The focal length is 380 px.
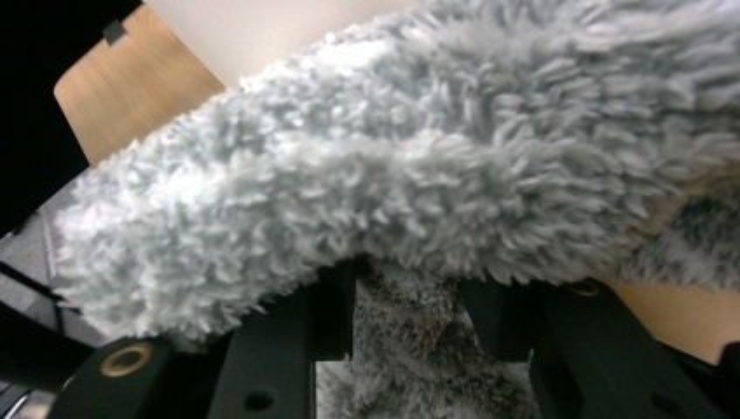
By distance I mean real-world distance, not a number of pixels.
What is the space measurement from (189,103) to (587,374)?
0.885 feet

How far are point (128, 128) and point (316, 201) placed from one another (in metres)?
0.270

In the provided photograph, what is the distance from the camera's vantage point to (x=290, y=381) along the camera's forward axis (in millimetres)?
51

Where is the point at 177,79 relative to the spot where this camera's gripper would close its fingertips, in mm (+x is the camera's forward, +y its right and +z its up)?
(166, -151, 105)

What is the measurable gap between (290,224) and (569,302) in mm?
50

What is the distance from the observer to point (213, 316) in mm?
62

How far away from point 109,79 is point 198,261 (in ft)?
1.144

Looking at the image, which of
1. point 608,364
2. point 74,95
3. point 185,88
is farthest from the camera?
point 74,95

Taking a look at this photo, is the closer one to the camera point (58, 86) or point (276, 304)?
point (276, 304)

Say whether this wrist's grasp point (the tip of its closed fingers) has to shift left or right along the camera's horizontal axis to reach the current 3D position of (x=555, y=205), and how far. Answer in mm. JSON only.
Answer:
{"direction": "right", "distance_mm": 20}

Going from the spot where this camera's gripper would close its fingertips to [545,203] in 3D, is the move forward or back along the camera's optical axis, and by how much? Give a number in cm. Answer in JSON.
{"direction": "back", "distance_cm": 5.3}

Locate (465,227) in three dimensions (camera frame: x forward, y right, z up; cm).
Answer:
(6.1, 1.6, -0.3)

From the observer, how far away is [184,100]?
260 mm

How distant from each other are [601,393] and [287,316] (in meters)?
0.047

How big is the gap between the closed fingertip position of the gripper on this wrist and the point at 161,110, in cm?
22.9

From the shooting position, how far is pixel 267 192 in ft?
0.201

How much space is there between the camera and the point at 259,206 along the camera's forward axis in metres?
0.061

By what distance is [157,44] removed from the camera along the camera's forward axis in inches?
12.73

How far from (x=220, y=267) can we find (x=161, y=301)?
0.036ft

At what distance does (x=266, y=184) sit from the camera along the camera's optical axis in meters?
0.061

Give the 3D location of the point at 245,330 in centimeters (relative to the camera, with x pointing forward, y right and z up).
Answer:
(6.1, -2.0, -1.9)

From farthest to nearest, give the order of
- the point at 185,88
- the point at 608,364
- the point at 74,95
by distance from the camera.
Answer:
the point at 74,95 > the point at 185,88 > the point at 608,364

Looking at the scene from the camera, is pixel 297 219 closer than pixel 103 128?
Yes

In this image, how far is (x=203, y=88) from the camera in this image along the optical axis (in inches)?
10.21

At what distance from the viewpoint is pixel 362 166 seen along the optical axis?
6.0 cm

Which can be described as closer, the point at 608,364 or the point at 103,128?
the point at 608,364

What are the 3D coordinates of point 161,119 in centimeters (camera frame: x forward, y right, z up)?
(25.7, -14.1, 6.2)
